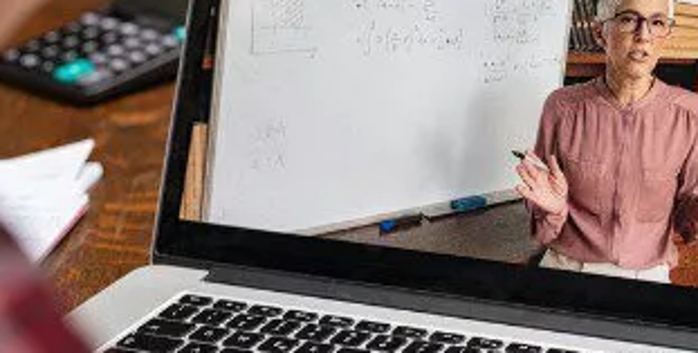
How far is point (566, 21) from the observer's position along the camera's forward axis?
35.5 inches

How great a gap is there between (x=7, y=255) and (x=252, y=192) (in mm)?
573

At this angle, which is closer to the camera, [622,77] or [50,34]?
[622,77]

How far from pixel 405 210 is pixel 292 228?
0.07m

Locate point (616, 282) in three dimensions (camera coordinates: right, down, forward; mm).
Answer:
(133, 53, 885)

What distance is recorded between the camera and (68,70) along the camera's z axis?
1.32 m

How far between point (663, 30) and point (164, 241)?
0.30 m

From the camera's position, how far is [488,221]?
0.91m

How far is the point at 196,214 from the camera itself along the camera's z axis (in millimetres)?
990

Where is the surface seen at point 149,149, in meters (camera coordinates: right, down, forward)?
(-0.13, -0.02, 1.22)

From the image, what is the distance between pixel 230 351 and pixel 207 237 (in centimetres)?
11

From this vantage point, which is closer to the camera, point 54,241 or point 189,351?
point 189,351

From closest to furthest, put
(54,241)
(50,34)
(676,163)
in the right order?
(676,163), (54,241), (50,34)

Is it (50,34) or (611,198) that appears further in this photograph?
(50,34)

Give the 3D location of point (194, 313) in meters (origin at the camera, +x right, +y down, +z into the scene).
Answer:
(-0.08, 0.07, 0.93)

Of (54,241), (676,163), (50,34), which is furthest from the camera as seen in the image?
(50,34)

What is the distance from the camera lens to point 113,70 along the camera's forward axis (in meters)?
1.32

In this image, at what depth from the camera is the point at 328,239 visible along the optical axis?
0.95m

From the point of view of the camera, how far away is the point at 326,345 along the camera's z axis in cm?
89

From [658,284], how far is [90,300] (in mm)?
306

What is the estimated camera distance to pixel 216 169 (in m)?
0.99

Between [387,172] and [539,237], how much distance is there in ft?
0.31

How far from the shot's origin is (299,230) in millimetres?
961
